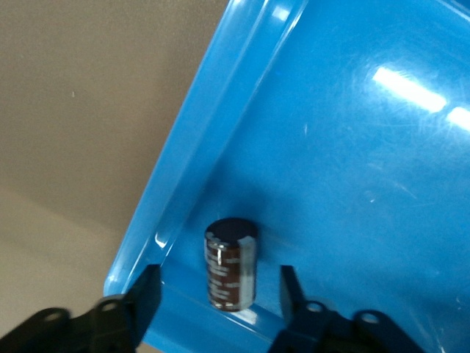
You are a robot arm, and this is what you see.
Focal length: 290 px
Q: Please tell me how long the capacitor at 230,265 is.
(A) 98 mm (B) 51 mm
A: B
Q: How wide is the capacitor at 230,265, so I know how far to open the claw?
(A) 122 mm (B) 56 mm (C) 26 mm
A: C
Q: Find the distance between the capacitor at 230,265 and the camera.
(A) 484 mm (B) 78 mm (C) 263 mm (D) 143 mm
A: D
